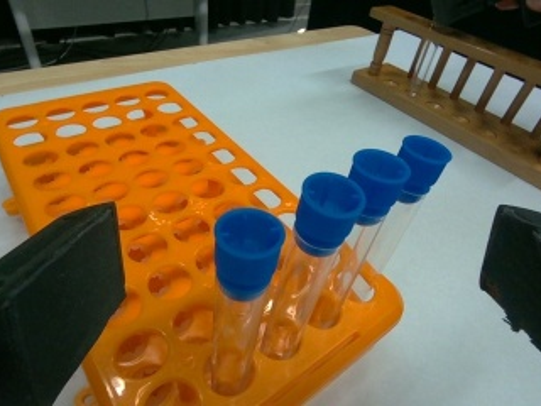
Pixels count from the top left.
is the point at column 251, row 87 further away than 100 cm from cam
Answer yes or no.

no

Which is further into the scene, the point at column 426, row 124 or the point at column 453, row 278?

the point at column 426, row 124

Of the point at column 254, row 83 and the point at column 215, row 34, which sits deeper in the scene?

the point at column 215, row 34

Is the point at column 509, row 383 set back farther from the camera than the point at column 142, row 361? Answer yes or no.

yes

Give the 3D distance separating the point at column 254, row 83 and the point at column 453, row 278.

29.0 cm

